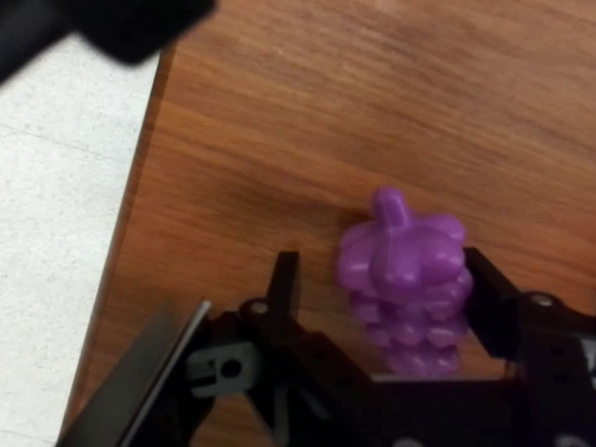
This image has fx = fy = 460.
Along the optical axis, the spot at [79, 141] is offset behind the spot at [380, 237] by seven hundred twenty-one millimetres.
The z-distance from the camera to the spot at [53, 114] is eight hundred fifty-two millimetres.
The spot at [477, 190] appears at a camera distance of one hundred sixty-eight millimetres.
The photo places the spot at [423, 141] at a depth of one hundred sixty-five millimetres.
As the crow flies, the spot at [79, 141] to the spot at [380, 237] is eight hundred fifty-eight millimetres.
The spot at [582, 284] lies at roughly one hundred seventy-six millimetres from the camera.
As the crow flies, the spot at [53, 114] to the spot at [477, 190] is eight hundred seventy-nine millimetres.
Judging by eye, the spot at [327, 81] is one hundred sixty millimetres from the camera.
